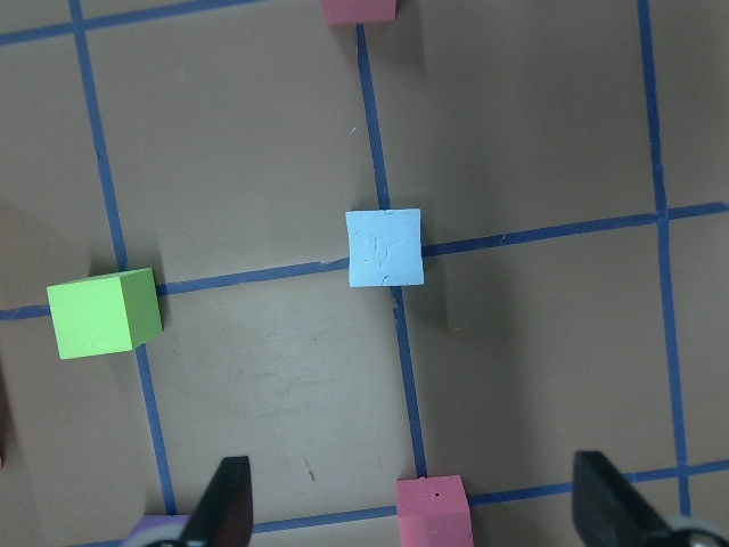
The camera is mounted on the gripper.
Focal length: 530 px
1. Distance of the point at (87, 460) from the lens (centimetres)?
Roughly 49.2 cm
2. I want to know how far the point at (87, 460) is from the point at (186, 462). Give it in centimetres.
Roughly 9.4 cm
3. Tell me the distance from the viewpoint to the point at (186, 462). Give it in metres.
Roughly 0.490 m
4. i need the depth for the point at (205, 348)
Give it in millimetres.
Roughly 476 mm
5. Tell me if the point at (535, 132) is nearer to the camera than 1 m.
Yes
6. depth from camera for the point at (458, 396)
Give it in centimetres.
Roughly 47.6 cm
